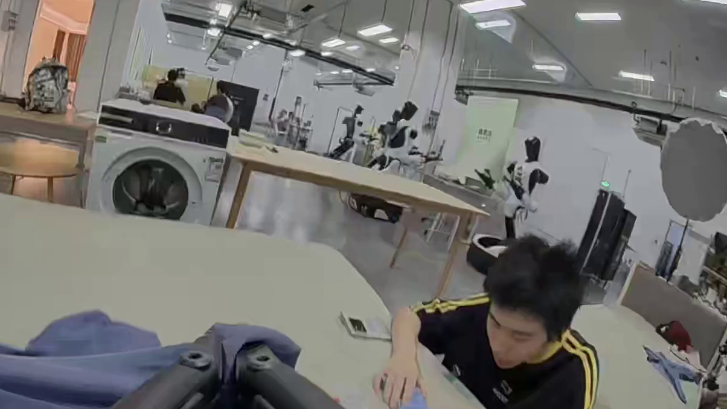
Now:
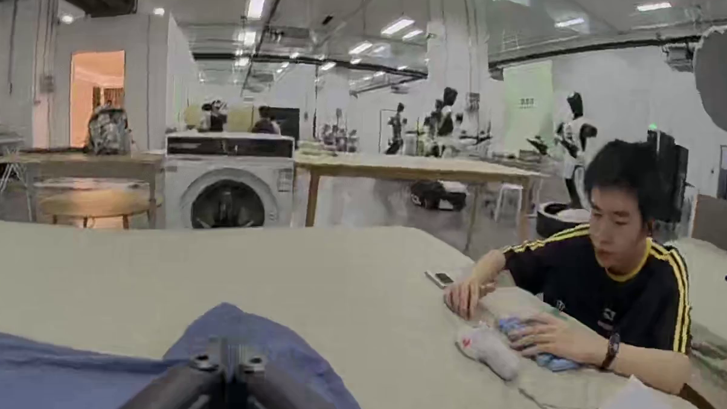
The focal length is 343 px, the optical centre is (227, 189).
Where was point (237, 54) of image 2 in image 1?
[210, 23]
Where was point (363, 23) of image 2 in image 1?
[342, 19]
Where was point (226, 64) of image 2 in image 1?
[197, 31]
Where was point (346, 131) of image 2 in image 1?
[301, 120]
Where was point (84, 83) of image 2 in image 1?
[48, 25]
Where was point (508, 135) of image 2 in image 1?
[458, 160]
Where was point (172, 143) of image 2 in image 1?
[106, 113]
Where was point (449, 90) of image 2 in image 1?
[410, 105]
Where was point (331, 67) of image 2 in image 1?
[301, 55]
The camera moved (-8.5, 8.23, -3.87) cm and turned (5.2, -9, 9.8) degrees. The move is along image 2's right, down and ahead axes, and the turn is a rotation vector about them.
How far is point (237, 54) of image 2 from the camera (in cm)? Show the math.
In image 1: (210, 23)
Lens distortion: too large to triangulate
Depth ~ 804.3 cm
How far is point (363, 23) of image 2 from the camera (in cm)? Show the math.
In image 1: (342, 19)
Lens distortion: too large to triangulate
Depth ~ 728.5 cm
